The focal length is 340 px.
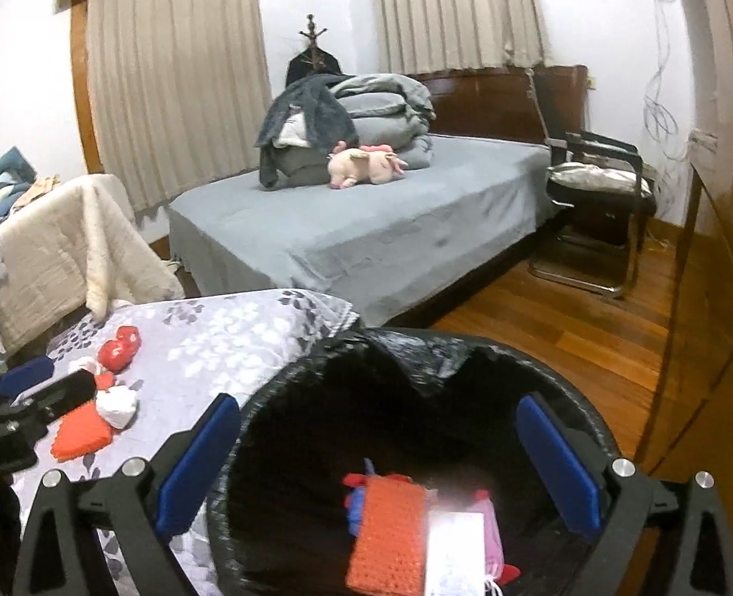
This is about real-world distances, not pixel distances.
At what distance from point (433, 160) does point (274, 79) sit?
1.881m

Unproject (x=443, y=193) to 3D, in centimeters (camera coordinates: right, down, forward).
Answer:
(25.8, -35.5, 109.6)

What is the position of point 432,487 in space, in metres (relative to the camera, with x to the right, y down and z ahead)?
(0.073, 0.213, 0.333)

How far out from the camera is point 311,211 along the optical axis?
1.032 m

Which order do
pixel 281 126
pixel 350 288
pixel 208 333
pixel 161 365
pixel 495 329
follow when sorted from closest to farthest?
pixel 161 365, pixel 208 333, pixel 350 288, pixel 495 329, pixel 281 126

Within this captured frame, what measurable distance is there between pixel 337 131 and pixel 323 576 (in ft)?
4.856

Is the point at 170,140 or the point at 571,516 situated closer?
the point at 571,516

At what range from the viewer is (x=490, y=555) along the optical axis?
0.230m

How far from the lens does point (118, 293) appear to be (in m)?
0.634

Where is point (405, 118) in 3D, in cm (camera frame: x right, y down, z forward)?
(16.1, -77.4, 130.8)

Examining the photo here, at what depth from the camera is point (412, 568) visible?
0.217 meters

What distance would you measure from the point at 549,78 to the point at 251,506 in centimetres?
244.4

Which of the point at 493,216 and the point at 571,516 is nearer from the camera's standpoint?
the point at 571,516

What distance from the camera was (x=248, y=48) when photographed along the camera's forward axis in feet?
6.927

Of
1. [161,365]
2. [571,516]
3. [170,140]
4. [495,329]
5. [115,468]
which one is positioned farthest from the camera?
[170,140]

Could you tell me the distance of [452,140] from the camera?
2070 millimetres

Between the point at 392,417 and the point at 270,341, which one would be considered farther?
the point at 270,341

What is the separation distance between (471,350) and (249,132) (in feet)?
9.101

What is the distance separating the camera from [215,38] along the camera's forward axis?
1.899m

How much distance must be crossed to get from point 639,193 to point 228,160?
8.930 feet

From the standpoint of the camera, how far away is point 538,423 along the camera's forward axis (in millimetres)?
90

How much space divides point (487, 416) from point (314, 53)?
3.093 m

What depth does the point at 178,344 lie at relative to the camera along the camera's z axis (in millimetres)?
450
